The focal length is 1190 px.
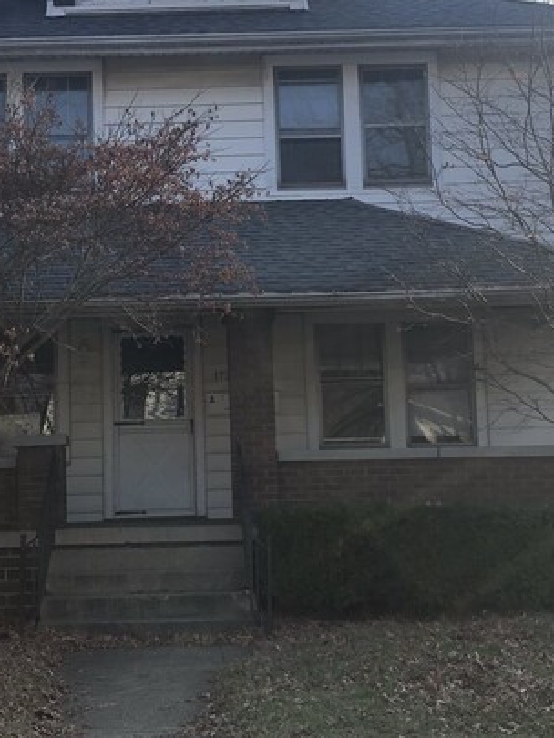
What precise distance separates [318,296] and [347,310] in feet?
3.93

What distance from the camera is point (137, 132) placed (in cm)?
1060

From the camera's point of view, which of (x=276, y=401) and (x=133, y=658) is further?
(x=276, y=401)

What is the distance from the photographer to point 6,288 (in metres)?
9.40

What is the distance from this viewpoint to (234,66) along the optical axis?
1332 cm

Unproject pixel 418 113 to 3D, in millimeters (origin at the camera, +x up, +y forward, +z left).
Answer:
(2835, 13358, -1558)

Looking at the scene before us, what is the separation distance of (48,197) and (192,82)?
4.87m

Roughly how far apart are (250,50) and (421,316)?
354cm

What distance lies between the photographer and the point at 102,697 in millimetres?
7986

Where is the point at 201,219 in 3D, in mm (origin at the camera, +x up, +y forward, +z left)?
(1192, 9472, 605)

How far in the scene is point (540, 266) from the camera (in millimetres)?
11051

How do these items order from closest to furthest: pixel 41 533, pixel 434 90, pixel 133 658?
pixel 133 658 < pixel 41 533 < pixel 434 90

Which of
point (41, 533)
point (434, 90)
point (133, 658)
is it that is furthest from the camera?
point (434, 90)

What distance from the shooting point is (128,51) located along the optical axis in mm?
12864

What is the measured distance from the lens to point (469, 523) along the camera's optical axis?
10484 mm

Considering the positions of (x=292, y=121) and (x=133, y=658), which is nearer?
(x=133, y=658)

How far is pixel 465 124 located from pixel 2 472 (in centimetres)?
610

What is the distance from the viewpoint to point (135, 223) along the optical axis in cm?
926

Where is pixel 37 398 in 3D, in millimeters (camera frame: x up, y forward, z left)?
(-303, 12363, 2509)

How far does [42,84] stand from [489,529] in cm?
683

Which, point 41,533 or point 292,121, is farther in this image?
point 292,121

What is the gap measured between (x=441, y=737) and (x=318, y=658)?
7.44 ft

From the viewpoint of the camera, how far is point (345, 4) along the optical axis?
14.4 metres
